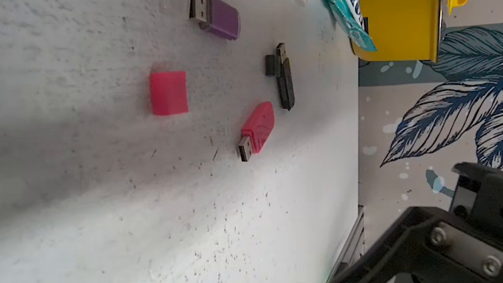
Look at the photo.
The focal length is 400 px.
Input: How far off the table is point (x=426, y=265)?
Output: Its height is 0.116m.
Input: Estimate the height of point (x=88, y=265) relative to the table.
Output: Its height is 0.000m.
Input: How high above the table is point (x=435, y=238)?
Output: It's 0.119m up.
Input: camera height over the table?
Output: It's 0.115m up.
